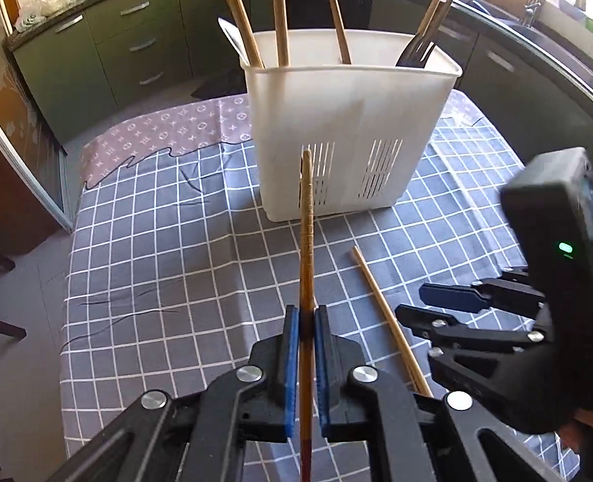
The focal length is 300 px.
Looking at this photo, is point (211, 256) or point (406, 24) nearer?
point (211, 256)

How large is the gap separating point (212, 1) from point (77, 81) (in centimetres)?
81.6

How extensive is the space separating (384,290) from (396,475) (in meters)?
0.214

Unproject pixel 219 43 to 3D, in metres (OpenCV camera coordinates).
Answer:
(-0.454, -1.151, 1.462)

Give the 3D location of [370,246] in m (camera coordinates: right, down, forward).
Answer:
(0.067, 0.005, 0.274)

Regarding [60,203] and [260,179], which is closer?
[260,179]

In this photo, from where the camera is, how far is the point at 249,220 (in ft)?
0.937

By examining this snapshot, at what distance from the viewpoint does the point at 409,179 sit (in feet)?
0.843

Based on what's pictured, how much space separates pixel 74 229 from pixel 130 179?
9.0cm

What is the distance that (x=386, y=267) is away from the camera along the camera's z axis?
26.3 centimetres

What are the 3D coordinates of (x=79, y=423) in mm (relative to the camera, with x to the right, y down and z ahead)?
(-192, 159, 178)

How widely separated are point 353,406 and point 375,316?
0.579 ft

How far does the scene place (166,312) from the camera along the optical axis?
0.238m

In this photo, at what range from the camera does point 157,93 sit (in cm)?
148.4

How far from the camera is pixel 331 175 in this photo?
23.4cm

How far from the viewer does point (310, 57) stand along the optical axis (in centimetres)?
19.4

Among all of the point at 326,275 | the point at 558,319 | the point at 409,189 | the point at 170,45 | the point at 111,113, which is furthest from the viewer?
the point at 111,113

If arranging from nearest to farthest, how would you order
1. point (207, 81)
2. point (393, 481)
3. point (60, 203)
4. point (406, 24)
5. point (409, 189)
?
point (393, 481) → point (409, 189) → point (406, 24) → point (60, 203) → point (207, 81)

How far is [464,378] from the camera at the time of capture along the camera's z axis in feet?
0.389

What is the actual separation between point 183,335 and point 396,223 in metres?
0.221

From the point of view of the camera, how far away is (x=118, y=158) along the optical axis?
1.092 feet

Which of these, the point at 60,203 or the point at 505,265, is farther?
the point at 60,203

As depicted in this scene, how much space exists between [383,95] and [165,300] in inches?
9.17
